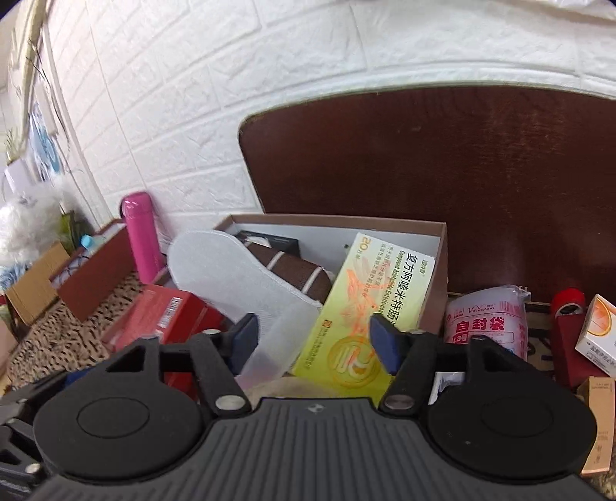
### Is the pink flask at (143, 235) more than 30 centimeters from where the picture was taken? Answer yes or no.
Yes.

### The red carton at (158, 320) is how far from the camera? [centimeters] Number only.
22.5

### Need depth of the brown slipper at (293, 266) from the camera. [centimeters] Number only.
25.2

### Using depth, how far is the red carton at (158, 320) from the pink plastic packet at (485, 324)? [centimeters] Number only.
30.4

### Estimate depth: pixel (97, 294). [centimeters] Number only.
54.4

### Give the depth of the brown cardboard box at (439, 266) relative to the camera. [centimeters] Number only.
22.6

